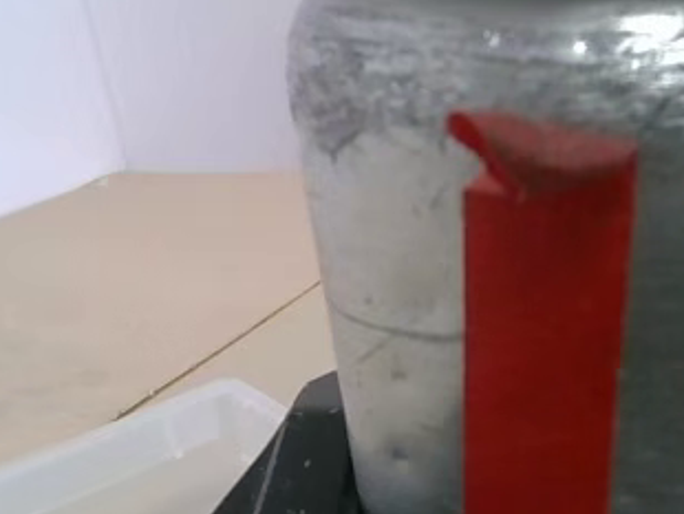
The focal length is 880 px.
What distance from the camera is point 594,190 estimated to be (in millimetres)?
55

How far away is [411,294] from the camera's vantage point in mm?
60

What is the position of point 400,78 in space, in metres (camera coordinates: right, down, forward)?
(0.004, -0.012, 0.059)

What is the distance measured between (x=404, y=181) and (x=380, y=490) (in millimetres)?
24

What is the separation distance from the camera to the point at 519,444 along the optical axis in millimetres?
55

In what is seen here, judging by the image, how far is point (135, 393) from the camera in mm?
400

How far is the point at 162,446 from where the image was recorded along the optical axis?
10.28 inches

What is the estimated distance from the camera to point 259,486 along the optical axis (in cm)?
7.1

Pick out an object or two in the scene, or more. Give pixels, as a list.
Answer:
- jar (656, 356)

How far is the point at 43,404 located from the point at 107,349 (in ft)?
0.189

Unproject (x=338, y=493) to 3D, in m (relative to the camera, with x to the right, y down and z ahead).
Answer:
(0.000, 0.018, 0.068)

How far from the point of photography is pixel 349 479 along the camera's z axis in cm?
7.0

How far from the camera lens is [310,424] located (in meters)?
0.076
